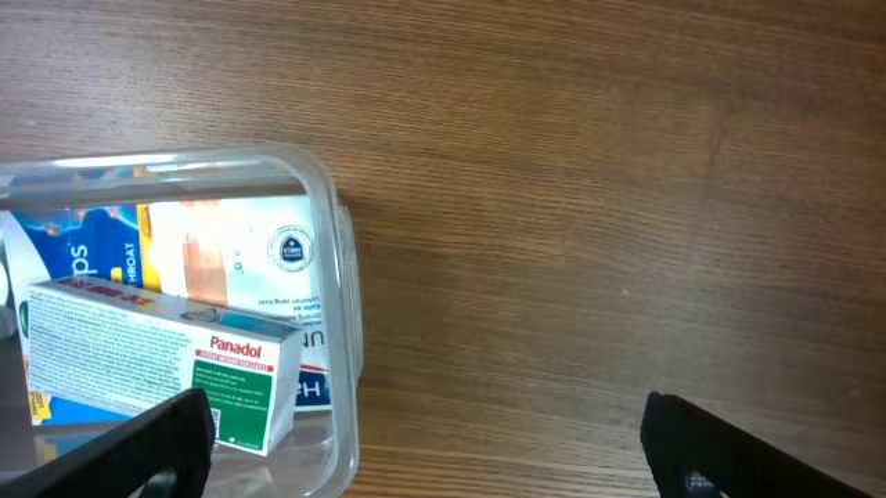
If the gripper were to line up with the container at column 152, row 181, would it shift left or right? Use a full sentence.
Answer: In the photo, the container is found to the left of the gripper.
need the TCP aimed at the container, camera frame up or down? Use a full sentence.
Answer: In this camera frame, the fingers aim at the container once they move up.
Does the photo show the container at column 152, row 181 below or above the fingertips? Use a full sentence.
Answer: The container at column 152, row 181 appears above the fingertips in the photo.
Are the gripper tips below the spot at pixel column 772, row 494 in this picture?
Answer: No.
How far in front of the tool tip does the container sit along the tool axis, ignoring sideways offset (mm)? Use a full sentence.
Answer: For the fingertips to be even with the container, the arm must advance 133 mm.
